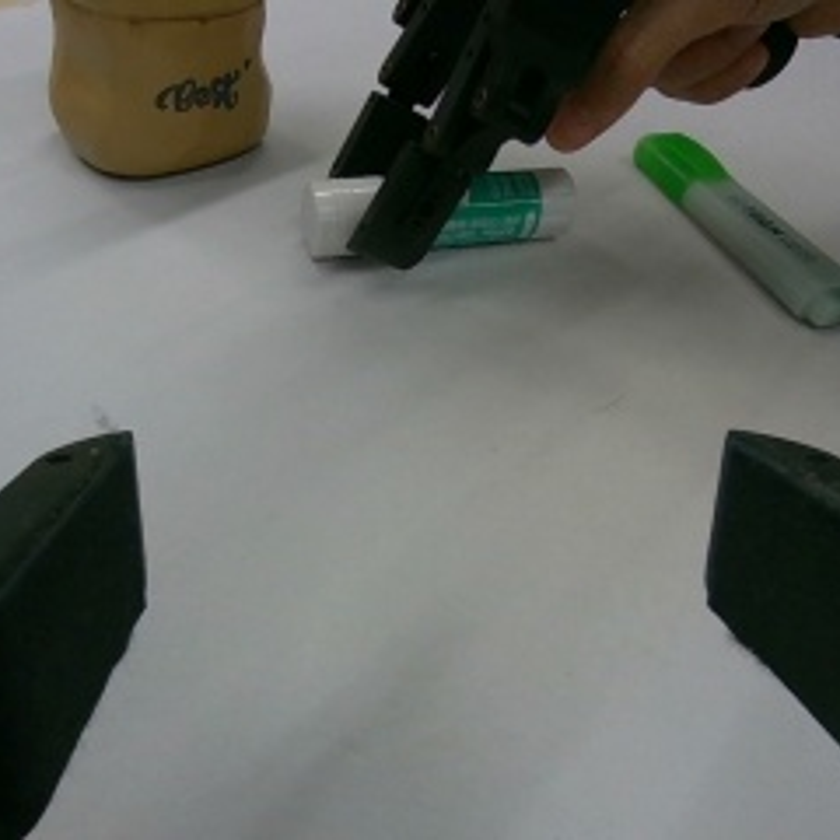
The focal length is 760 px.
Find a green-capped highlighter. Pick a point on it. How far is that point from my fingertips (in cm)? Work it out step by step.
Where the fingertips would meet: pixel (432, 470), depth ~ 11.4 cm
Green-capped highlighter: pixel (754, 225), depth ~ 28.6 cm
Ahead = object depth - fingertip depth = 28.6 - 11.4 = 17.2 cm
Right of the fingertips ~ 13.6 cm
Down from the fingertips ~ -8.1 cm
Distance = sqrt(ahead**2 + right**2 + down**2) = sqrt(17.2**2 + 13.6**2 + (-8.1)**2) = 23.4 cm
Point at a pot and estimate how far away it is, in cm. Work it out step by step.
Location: (159, 89)
Edges: (50, 89), (267, 89)
Span in pixels = 267 - 50 = 217 px
Physical span ~ 7.9 cm
Distance from the camera = focal length * physical span / span in pixels = 760 * 7.9 / 217 = 27.7 cm
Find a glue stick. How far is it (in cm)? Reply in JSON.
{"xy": [502, 208], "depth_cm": 26.7}
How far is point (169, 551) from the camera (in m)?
0.182
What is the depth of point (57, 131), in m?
0.312
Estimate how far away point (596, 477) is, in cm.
21.2
